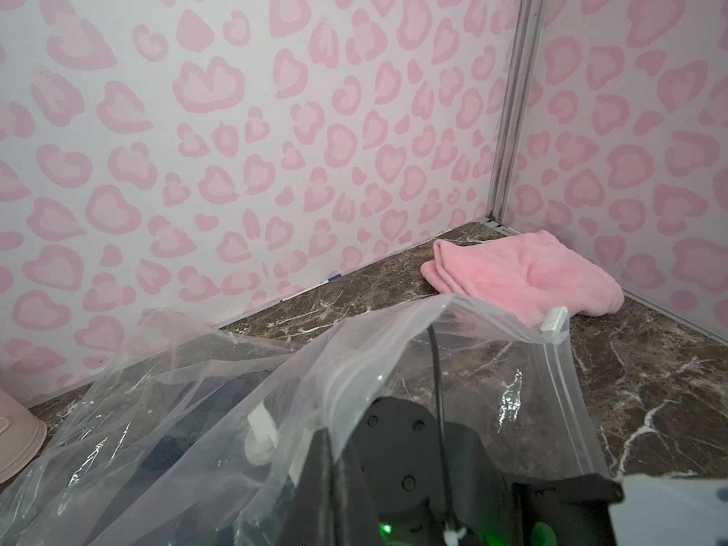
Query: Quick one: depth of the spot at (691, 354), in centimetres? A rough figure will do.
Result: 47 centimetres.
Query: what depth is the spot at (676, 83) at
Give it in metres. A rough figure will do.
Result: 0.51 metres.
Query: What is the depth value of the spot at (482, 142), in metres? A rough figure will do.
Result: 0.73 metres.
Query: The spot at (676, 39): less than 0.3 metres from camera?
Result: No.
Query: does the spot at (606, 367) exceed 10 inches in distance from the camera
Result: Yes.
